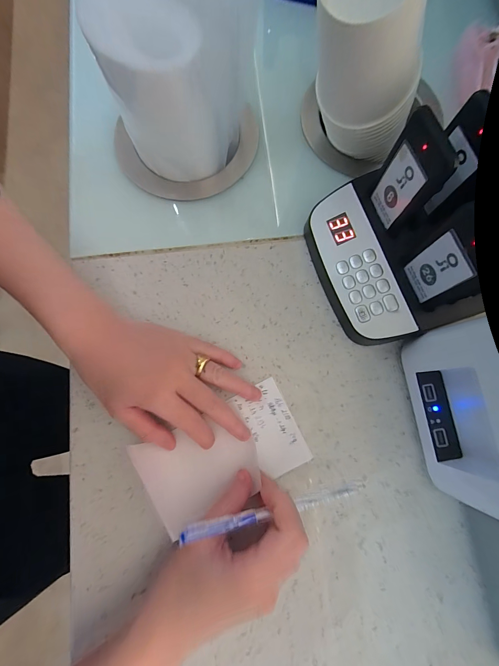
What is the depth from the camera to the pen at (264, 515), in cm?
21.8
